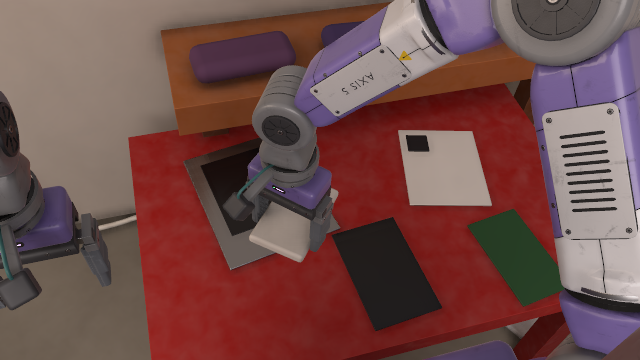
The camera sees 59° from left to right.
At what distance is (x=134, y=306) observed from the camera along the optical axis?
1.582 m

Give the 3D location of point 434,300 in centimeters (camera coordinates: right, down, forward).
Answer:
(21.7, 22.9, 108.4)

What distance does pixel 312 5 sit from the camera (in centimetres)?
135.9

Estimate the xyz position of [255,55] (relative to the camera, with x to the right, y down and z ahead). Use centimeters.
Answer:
(-13.4, -25.8, 118.5)

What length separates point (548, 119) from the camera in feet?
1.375

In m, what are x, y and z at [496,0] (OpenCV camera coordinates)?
(0.127, -0.129, 0.412)

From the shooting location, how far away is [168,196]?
47.48 inches

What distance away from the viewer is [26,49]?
1242 millimetres

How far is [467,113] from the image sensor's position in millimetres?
1411

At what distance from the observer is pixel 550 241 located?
1.188 meters

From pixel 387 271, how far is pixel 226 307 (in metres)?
0.316

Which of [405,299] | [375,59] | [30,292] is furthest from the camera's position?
[405,299]

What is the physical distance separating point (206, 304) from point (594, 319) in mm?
763

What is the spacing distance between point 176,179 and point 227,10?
1.327ft

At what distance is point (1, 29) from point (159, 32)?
31.9cm

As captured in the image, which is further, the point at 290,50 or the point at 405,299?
the point at 290,50

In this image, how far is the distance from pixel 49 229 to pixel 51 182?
1.185 metres

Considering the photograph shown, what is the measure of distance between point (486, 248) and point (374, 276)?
244 mm

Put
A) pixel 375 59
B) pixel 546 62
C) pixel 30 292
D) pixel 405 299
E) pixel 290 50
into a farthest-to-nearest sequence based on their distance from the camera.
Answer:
1. pixel 290 50
2. pixel 405 299
3. pixel 375 59
4. pixel 30 292
5. pixel 546 62

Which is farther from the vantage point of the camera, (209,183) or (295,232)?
(209,183)

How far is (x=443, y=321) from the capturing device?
1063 millimetres

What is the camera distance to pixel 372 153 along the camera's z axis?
131.2 cm

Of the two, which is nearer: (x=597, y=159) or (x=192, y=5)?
(x=597, y=159)
